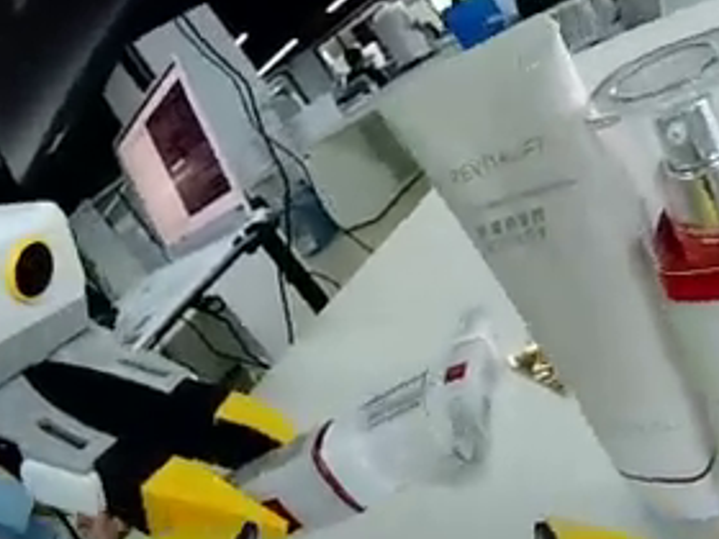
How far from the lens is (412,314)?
1.617 ft

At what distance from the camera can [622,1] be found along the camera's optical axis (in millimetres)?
1788

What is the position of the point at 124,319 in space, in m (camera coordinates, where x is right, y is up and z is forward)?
(-0.365, -0.075, 0.786)

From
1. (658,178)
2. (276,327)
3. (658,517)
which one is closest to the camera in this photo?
(658,178)

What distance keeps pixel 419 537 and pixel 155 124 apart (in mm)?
705

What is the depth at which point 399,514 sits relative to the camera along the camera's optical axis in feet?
0.933

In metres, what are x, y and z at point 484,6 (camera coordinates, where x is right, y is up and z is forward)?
(0.631, 1.388, 2.560)

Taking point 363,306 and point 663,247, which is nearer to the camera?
point 663,247

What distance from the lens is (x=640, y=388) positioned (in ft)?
0.467

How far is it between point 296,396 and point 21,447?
13.81 inches

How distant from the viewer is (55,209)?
0.670 ft

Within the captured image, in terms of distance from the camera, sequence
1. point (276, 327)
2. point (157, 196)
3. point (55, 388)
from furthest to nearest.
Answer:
point (276, 327) > point (157, 196) > point (55, 388)

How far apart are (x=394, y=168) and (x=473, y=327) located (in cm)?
368.7

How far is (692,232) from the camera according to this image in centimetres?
10.4

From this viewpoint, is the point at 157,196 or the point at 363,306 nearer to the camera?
the point at 363,306

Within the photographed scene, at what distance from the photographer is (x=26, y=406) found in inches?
7.05

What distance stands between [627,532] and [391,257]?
50.1 centimetres

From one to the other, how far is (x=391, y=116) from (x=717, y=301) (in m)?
0.098

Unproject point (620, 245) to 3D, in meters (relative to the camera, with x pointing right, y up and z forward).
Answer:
(0.064, 0.006, 0.122)

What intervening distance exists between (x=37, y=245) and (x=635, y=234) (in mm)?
207

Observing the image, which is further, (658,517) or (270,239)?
(270,239)

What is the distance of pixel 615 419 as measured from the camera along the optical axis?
0.156m

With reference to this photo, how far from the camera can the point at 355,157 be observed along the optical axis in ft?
12.472
